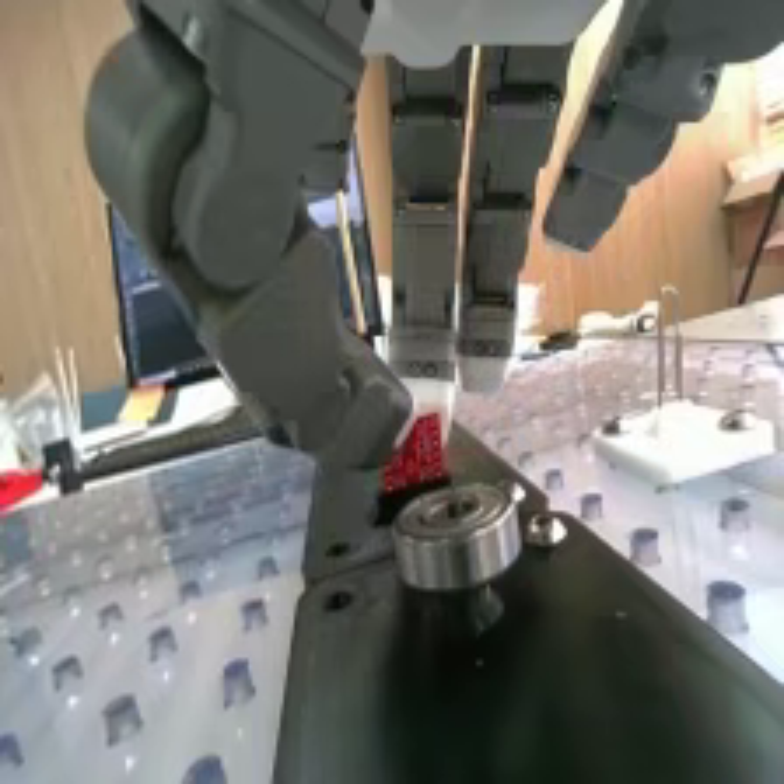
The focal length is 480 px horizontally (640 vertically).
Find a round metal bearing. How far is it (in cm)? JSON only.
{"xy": [463, 537], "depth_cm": 8.1}
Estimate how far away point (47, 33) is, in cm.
243.2
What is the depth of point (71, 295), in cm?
249.7
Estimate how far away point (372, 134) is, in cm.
266.1
